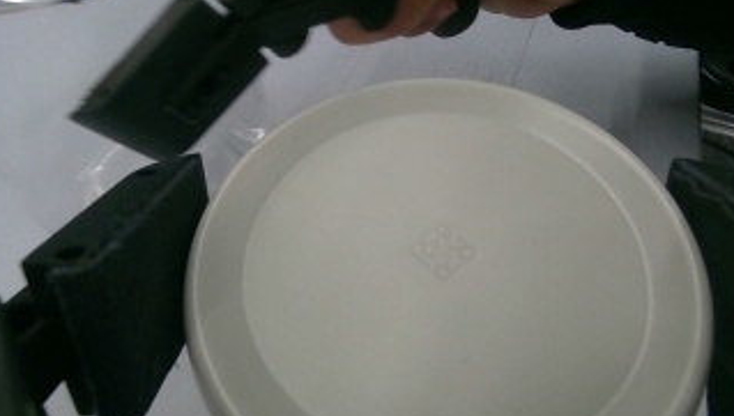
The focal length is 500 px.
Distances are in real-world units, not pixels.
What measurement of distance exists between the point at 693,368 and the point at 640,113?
24.9 centimetres

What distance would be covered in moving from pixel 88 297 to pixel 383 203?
46mm

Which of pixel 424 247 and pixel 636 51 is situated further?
pixel 636 51

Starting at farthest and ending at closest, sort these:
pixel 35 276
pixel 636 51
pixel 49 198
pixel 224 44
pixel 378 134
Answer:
pixel 636 51, pixel 49 198, pixel 224 44, pixel 378 134, pixel 35 276

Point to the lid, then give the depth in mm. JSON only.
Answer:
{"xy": [449, 297], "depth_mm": 79}

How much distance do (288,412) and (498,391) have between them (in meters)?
0.030

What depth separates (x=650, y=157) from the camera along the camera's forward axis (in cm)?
25.6

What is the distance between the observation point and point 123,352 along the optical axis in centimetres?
7.2

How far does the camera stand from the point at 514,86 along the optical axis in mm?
291

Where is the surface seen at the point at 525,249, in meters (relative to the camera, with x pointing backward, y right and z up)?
(-0.082, 0.027, -0.007)

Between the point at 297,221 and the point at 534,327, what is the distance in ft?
0.141

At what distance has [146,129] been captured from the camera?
11.4 centimetres

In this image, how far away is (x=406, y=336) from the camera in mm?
76

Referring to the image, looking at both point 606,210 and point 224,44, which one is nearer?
point 606,210

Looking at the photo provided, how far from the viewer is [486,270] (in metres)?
0.080

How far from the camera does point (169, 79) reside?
4.48 inches

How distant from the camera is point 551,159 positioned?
0.293 ft

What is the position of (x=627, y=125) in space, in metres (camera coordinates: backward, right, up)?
(-0.272, 0.146, 0.047)
